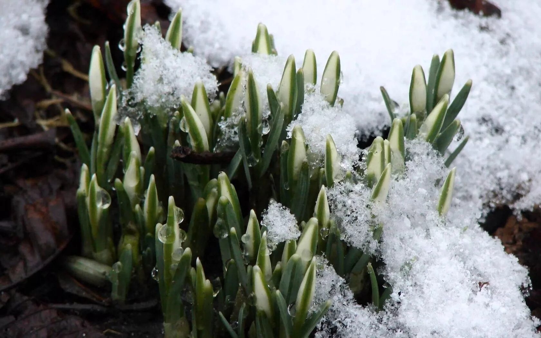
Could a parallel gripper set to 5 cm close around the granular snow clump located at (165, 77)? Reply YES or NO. YES.
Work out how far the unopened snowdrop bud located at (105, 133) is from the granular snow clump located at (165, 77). ~3.0 cm.
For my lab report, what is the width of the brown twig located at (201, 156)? ~0.4 cm.
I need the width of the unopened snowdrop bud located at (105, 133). ~0.6 cm.
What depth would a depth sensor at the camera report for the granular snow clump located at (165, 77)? ~28.2 cm.
